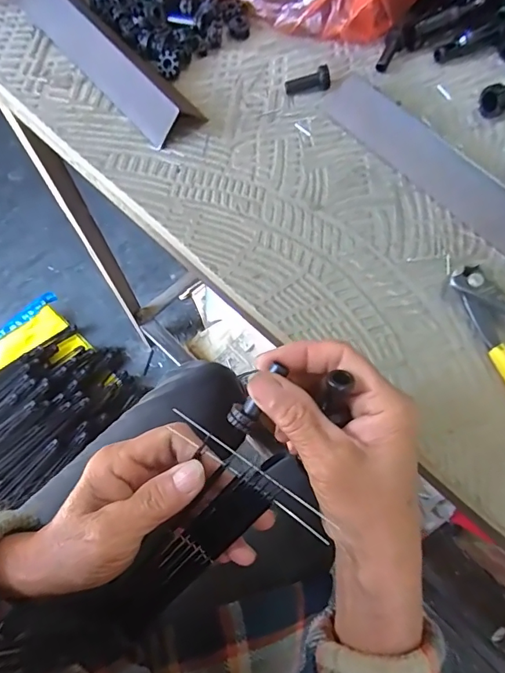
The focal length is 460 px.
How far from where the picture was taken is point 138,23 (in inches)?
16.73

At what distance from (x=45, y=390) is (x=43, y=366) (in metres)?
0.096

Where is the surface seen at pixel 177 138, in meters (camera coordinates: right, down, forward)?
(-0.062, -0.162, 0.393)

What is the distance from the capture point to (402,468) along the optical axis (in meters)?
0.204

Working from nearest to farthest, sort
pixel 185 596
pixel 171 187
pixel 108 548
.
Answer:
1. pixel 108 548
2. pixel 171 187
3. pixel 185 596

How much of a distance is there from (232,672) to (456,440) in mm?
279

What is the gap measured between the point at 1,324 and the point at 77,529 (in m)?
1.113

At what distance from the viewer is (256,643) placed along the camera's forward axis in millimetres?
392

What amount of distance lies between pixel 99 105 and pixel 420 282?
306mm

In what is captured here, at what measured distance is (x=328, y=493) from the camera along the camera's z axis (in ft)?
0.669

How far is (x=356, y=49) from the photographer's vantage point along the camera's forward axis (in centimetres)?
44.3

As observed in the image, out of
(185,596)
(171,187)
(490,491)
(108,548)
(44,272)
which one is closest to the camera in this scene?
(108,548)

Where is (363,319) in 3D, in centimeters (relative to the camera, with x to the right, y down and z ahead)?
(7.9, -1.1, 33.2)

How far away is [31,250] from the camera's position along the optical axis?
51.37 inches

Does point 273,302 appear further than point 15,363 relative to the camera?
No

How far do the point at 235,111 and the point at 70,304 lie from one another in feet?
3.177

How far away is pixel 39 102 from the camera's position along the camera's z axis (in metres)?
0.410

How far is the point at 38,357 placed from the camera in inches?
44.06

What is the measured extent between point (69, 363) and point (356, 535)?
1.046m

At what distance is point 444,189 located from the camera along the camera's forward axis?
1.218 feet

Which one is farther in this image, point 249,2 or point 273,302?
point 249,2

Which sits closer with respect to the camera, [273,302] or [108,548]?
[108,548]

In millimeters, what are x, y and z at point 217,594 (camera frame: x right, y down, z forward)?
(-33, 243, 414)
